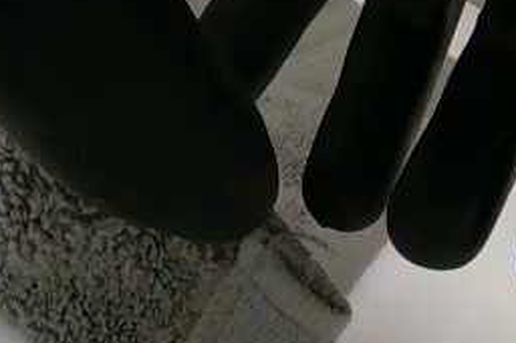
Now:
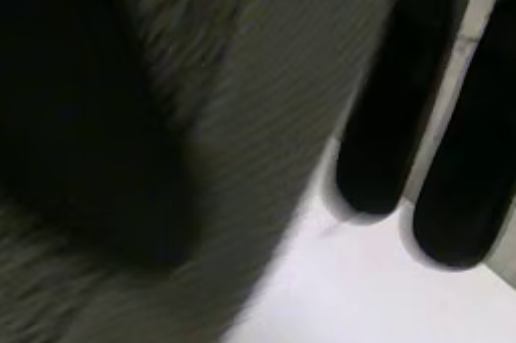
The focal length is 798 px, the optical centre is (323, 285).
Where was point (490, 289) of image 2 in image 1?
out of view
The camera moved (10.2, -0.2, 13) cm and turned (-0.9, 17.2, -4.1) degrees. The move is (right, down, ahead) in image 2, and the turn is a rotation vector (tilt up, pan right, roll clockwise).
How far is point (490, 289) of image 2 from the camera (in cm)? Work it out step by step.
In image 1: out of view, so can't triangulate
Depth ≈ 53.4 cm
